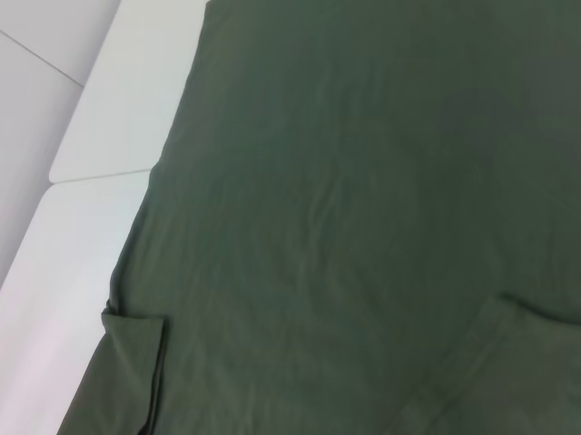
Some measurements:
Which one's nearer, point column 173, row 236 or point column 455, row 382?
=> point column 455, row 382
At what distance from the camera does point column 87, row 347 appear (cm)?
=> 58.0
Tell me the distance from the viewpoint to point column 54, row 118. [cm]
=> 87.7
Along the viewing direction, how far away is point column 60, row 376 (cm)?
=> 58.7
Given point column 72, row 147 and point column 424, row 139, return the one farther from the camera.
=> point column 72, row 147
